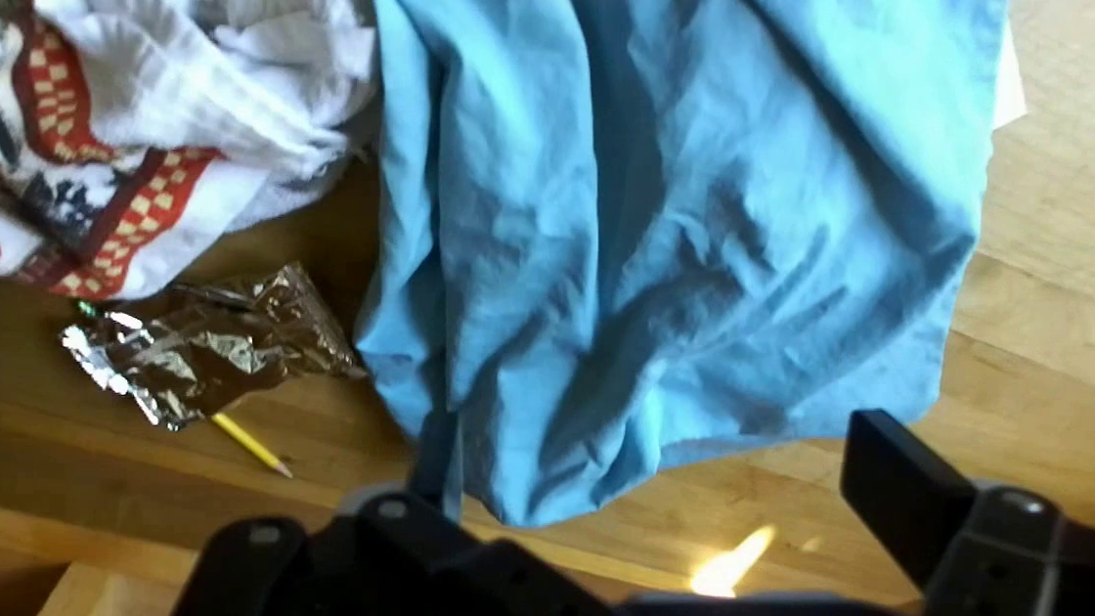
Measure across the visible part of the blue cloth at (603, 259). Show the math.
Physical size ≈ 28.1 cm
Endpoints: (380, 259), (967, 259)
Size in the image = 967 − 380 = 587 px
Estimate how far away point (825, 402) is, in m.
0.403
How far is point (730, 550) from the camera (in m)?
0.559
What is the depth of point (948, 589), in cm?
8.9
